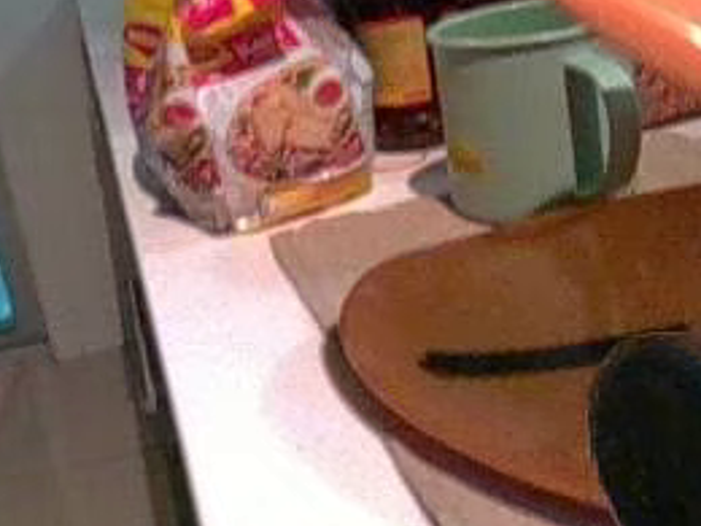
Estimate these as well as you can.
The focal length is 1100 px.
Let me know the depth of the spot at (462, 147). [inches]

18.6 inches

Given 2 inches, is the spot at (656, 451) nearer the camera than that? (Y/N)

N

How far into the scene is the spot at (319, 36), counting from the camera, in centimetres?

52.7 centimetres

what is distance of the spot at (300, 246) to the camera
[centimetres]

47.9 centimetres

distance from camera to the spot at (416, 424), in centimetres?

30.9 centimetres

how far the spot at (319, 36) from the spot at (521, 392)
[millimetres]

260 millimetres

